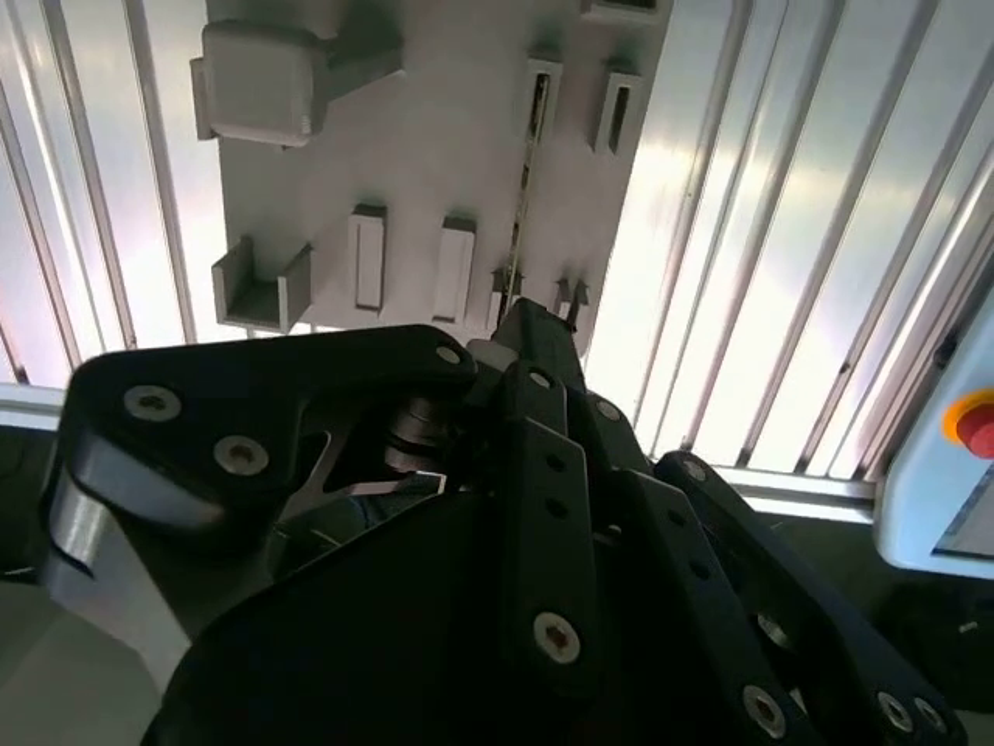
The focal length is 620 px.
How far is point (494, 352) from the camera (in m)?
0.141
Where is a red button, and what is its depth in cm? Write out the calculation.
Location: (974, 428)
Edge pixels: (975, 407), (975, 454)
Apparent size = 454 − 407 = 47 px
Physical size ≈ 2.5 cm
Distance from the camera = focal length × physical size ÷ apparent size = 620 × 2.5 ÷ 47 = 33.0 cm
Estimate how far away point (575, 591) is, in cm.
7.3
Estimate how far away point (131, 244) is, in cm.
34.5
